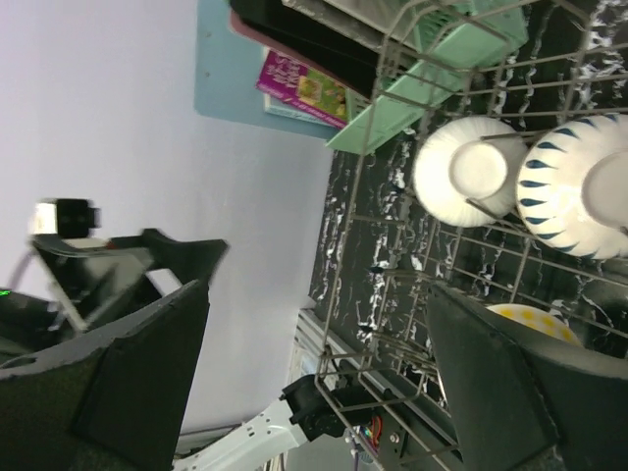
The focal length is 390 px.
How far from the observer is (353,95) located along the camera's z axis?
620mm

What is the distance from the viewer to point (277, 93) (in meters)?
0.61

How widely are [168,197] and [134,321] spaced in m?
0.68

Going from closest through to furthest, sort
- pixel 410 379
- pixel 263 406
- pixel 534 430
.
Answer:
1. pixel 534 430
2. pixel 410 379
3. pixel 263 406

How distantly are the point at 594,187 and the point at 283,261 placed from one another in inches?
26.08

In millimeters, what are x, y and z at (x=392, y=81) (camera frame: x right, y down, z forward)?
(107, -229, 555)

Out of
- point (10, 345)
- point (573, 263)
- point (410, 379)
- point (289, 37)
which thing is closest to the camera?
point (10, 345)

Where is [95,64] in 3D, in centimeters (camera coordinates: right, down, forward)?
(-36.5, -28.9, 62.5)

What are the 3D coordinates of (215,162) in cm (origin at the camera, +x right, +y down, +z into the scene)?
(-19.9, -15.0, 74.5)

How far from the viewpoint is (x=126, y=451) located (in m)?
0.09

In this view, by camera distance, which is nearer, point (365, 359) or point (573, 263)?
point (573, 263)

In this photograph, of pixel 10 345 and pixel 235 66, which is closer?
pixel 10 345

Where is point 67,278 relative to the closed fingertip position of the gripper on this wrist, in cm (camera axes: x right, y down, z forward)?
(-20.7, 1.3, 16.7)

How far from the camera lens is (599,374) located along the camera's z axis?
0.06m

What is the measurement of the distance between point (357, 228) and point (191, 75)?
16.19 inches

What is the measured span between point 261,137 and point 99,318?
1.776ft

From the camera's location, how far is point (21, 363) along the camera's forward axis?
72 mm

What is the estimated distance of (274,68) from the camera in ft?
1.97

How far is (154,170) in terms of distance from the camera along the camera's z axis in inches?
27.72

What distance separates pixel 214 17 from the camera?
0.61m

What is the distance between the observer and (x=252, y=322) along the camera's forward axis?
0.87 m

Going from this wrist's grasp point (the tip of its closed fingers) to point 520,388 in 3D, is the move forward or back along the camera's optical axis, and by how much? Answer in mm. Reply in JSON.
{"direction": "back", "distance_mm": 70}

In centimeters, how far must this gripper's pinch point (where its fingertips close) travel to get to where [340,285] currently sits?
62.4

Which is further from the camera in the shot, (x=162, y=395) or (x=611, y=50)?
(x=611, y=50)

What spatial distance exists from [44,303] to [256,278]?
1.616 ft

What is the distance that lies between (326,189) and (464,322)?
0.76 metres

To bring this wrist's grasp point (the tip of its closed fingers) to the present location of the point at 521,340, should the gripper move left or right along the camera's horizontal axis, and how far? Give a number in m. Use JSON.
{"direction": "right", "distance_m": 0.048}
